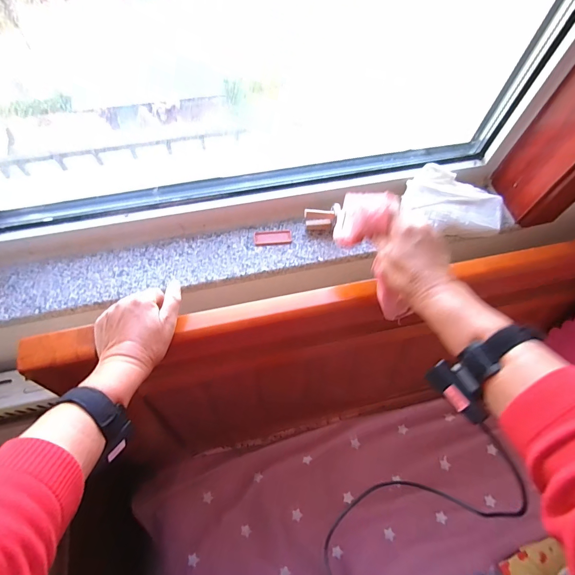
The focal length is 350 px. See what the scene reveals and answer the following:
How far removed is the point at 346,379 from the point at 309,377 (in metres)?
0.09

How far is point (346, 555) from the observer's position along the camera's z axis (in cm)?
78.2

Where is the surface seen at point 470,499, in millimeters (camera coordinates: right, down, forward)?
(427, 497, 830)

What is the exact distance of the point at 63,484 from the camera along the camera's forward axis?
291 millimetres

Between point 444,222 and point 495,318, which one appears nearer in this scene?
point 495,318

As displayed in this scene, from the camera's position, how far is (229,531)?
802 mm

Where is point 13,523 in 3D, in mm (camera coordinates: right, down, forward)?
(-190, 163, 245)

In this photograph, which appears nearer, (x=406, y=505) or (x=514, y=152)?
(x=514, y=152)

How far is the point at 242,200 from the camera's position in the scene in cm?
57.2

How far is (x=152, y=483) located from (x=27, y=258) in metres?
0.58

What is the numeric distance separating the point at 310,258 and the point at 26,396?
51.2 centimetres

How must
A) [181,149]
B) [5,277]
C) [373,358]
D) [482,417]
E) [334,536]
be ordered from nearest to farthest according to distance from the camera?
[482,417] < [5,277] < [373,358] < [334,536] < [181,149]

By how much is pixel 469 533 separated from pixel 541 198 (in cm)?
72.9

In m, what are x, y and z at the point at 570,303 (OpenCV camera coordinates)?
(0.550, 0.031, 0.689)

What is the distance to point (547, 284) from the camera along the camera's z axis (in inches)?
24.13

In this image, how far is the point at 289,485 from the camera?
0.84 metres

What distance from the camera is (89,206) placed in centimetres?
55.0

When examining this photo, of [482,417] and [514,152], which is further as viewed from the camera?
[514,152]

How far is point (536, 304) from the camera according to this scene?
26.36 inches

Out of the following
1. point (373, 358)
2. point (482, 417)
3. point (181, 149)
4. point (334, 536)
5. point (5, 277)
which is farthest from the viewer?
point (181, 149)

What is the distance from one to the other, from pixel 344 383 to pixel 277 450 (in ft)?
0.97

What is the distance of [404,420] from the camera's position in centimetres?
89.2

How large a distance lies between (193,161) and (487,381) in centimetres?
123.1
